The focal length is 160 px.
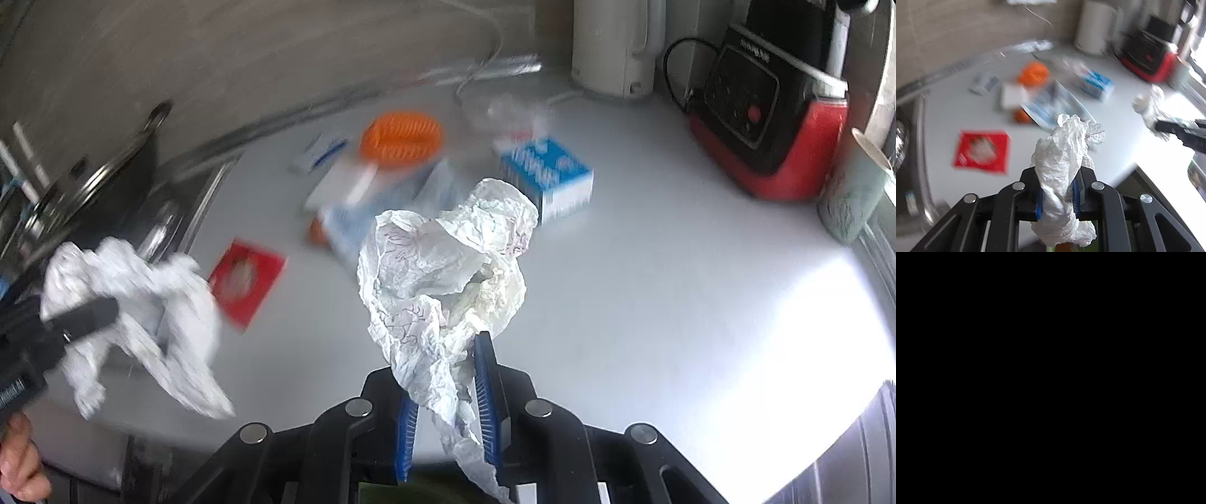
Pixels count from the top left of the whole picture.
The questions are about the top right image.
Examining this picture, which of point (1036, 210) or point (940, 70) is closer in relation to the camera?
point (1036, 210)

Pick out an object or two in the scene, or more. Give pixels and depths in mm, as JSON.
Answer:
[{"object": "crumpled white plastic bag", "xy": [1063, 173], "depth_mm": 86}]

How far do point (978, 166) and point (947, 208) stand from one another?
112 mm

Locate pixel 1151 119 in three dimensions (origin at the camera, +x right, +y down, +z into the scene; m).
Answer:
(0.150, -0.009, 0.200)

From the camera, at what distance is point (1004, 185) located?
0.872 ft

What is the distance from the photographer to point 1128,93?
47.5cm

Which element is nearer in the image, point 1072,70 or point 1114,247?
point 1114,247

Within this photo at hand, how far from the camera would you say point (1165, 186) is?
0.270 meters

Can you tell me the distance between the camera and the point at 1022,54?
0.590 metres

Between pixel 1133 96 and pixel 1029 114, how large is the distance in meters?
0.352

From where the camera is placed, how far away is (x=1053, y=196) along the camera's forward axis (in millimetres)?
80

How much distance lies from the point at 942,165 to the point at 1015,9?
548 mm

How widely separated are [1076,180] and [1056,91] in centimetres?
35.9

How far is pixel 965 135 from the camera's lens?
1.054 feet

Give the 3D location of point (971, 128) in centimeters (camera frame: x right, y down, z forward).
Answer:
(-18.9, 0.9, 33.9)

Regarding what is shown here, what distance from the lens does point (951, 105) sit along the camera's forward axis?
38.1 cm

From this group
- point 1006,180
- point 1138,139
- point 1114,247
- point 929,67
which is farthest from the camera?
point 929,67

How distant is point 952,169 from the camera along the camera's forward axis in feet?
0.887
